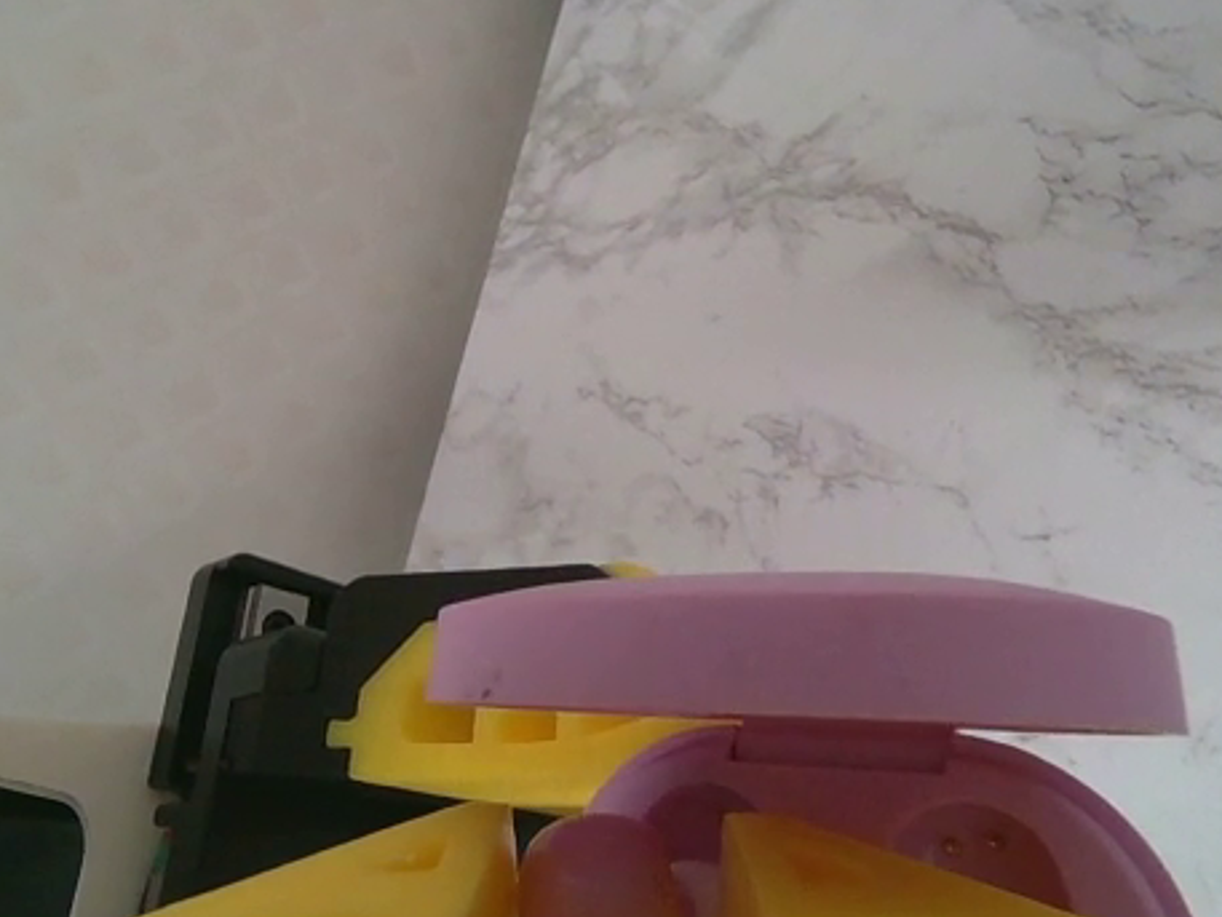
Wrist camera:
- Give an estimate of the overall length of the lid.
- about 0.052 m
